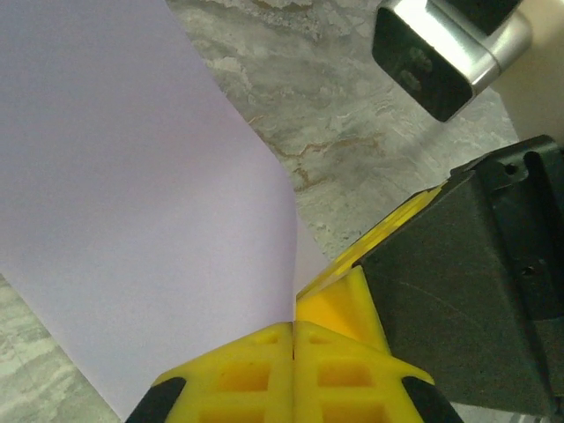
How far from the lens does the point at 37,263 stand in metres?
0.11

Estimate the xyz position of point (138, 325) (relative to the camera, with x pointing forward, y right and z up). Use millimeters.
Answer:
(118, -51, -39)

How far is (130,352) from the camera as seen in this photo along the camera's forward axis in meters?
0.12

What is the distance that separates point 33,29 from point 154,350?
0.12 meters

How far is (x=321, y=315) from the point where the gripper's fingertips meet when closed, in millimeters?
15

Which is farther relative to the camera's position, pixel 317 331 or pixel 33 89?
pixel 33 89

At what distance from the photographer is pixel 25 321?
0.10 meters

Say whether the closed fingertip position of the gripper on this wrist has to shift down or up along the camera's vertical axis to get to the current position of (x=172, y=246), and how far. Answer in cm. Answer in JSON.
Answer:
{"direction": "up", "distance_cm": 2.2}

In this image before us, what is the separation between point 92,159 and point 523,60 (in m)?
0.14

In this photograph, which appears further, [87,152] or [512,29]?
[87,152]

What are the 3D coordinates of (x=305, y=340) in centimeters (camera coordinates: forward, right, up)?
(7.9, 0.4, -2.9)

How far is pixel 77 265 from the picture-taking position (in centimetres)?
11.2

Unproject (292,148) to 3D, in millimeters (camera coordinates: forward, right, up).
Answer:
(160, 3, 29)

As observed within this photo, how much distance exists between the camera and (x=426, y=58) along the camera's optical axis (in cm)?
11.0

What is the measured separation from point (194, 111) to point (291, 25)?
73 millimetres

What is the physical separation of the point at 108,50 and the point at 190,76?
30mm

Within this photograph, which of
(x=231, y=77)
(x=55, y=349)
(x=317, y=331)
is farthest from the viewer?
(x=231, y=77)

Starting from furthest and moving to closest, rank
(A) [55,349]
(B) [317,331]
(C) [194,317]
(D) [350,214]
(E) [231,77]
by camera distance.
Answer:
(D) [350,214] > (E) [231,77] > (C) [194,317] > (A) [55,349] > (B) [317,331]

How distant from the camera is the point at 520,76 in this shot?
103 mm

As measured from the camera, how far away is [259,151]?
0.15 meters

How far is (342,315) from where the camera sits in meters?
0.10

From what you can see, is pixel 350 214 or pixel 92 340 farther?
pixel 350 214

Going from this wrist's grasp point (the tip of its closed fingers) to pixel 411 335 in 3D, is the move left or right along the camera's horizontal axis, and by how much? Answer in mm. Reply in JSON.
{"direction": "right", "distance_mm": 30}

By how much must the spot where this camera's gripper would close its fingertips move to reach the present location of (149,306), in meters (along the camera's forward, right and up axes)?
(0.027, -0.049, 0.002)

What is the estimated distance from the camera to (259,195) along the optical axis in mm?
148

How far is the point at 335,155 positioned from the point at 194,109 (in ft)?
0.23
